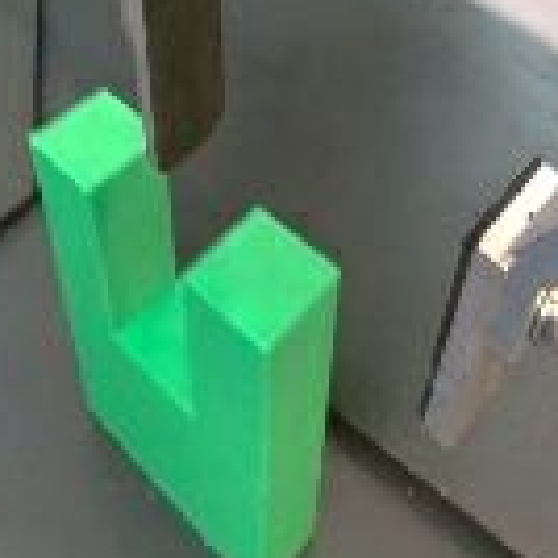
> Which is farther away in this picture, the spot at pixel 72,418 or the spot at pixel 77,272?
the spot at pixel 72,418
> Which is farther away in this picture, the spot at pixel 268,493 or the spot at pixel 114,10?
the spot at pixel 114,10
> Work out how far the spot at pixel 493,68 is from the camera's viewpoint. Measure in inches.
approx. 10.0 inches
